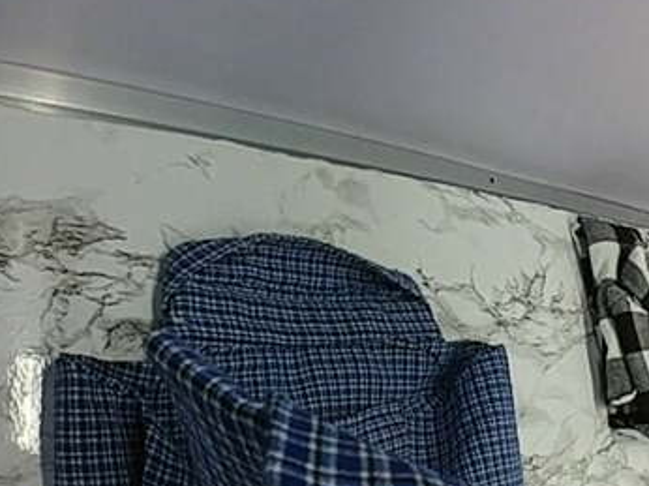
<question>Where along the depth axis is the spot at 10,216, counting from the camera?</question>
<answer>11.4 inches.</answer>
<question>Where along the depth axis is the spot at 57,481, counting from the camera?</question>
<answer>9.5 inches.</answer>
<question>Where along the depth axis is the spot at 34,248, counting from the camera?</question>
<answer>11.5 inches.</answer>
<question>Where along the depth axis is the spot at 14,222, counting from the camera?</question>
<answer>11.4 inches.</answer>
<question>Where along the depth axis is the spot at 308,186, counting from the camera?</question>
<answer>15.8 inches.</answer>
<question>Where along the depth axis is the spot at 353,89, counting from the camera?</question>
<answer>15.9 inches.</answer>
